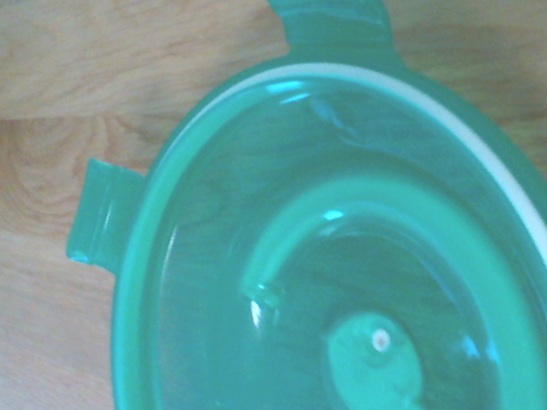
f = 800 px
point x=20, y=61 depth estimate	35.5 centimetres
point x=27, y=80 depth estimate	35.2 centimetres
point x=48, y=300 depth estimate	34.6 centimetres
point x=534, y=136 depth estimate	17.5 centimetres
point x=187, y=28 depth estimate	26.7 centimetres
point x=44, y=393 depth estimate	35.2 centimetres
